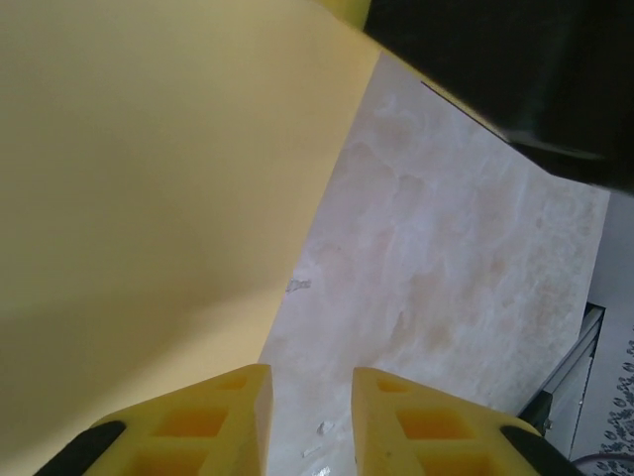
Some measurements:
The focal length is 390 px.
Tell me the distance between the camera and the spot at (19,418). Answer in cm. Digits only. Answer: 8.6
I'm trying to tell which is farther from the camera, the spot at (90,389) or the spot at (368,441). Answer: spot at (90,389)
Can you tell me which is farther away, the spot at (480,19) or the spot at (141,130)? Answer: spot at (141,130)
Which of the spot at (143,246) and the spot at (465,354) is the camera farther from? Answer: spot at (465,354)
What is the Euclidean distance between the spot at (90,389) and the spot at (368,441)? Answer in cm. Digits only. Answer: 6.9
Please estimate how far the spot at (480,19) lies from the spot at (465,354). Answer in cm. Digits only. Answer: 23.0
